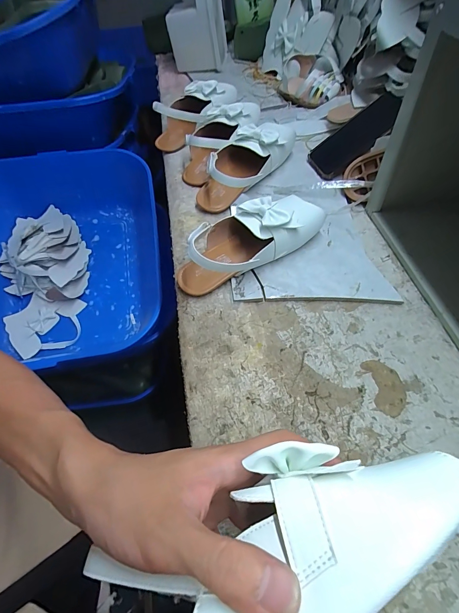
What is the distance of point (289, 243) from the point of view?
0.396m

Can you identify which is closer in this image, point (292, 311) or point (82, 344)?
point (292, 311)

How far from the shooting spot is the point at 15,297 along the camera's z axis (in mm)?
826

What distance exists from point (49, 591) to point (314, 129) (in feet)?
2.498

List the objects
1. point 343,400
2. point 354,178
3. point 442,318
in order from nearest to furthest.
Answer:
point 343,400 < point 442,318 < point 354,178

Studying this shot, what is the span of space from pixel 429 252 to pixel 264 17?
2.296 ft

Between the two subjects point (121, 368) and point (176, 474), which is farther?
point (121, 368)

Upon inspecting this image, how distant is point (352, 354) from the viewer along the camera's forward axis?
34.7 cm

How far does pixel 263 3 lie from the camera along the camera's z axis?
2.262 feet

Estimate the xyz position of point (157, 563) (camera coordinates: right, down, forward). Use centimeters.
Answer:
(-3.3, 11.9, 14.2)

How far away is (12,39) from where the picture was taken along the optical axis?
2.109 feet

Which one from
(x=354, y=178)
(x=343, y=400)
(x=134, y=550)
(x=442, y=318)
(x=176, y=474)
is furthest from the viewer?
(x=354, y=178)

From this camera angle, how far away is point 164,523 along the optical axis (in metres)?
0.148

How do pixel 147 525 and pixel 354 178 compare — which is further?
pixel 354 178

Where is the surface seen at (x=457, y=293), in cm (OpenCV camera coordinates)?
(27.5, -1.5, 37.1)

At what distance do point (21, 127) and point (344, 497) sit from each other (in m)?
1.027

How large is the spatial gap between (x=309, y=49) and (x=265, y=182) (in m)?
0.338

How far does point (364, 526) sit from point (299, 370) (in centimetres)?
20.8

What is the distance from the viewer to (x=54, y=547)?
34.9 cm

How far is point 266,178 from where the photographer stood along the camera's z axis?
1.666ft

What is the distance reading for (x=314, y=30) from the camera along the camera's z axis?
1.953 feet

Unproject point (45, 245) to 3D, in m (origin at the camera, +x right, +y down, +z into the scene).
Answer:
(-0.483, -0.159, 0.805)

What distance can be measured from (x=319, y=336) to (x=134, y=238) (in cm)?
72.5
